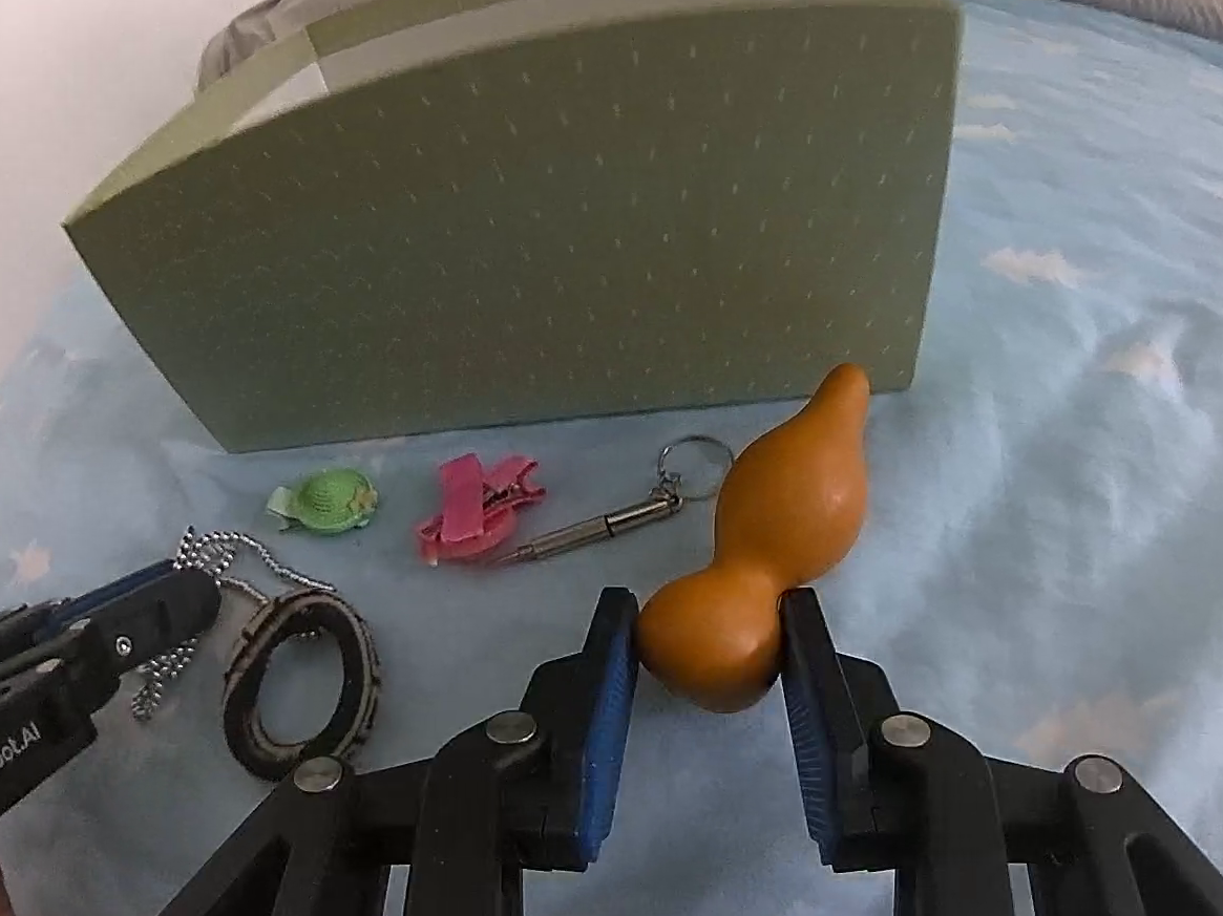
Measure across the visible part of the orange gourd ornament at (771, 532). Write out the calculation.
Real size ~ 2.4 cm
Endpoints: (718, 499), (828, 568)
Apparent size = sqrt((828 - 718)**2 + (568 - 499)**2) = 130 px
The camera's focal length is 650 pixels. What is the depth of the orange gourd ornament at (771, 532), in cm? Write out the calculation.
Distance = focal length * real size / apparent size = 650 * 2.4 / 130 = 12.0 cm
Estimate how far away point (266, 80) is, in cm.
19.8
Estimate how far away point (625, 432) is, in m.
0.17
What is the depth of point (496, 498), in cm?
15.2
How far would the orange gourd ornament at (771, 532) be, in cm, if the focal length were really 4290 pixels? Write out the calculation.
Distance = focal length * real size / apparent size = 4290 * 2.4 / 130 = 79.2 cm
